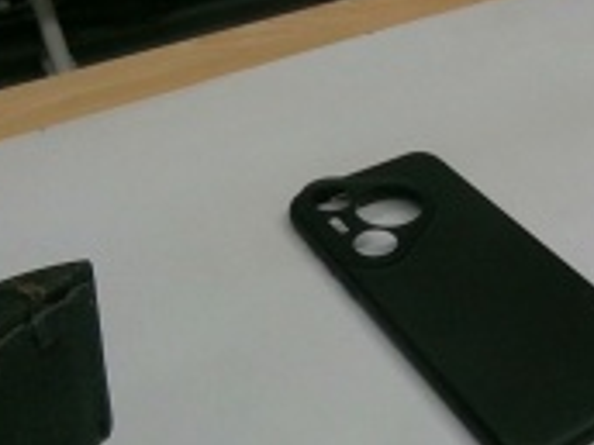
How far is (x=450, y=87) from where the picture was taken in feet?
1.371

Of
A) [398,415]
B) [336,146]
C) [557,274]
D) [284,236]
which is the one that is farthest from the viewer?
[336,146]

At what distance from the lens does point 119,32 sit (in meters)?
1.991

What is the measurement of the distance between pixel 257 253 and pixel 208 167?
7.1 centimetres

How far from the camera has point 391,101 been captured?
0.409 m

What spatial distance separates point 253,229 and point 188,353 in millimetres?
73

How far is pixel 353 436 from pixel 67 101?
0.311m

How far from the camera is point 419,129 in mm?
387

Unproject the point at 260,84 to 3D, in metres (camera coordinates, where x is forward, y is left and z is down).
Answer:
(0.435, 0.019, -0.077)

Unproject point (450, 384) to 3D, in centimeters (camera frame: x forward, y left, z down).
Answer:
(24.6, -5.2, 5.5)

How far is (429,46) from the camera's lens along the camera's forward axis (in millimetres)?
460

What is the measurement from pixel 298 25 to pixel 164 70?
0.335 feet

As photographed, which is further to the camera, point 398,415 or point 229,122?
point 229,122

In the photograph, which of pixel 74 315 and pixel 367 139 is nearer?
pixel 74 315

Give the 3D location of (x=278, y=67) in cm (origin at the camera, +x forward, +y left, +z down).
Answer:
(45.1, 0.9, -9.0)

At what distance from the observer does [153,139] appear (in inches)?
15.67

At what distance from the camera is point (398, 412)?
0.820 feet

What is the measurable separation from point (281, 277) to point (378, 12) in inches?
11.97

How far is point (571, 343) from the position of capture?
25.4cm

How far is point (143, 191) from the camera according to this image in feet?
1.191

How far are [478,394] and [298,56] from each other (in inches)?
10.80

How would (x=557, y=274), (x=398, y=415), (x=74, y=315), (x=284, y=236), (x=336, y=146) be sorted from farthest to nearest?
(x=336, y=146) → (x=284, y=236) → (x=557, y=274) → (x=398, y=415) → (x=74, y=315)

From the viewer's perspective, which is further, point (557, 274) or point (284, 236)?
point (284, 236)
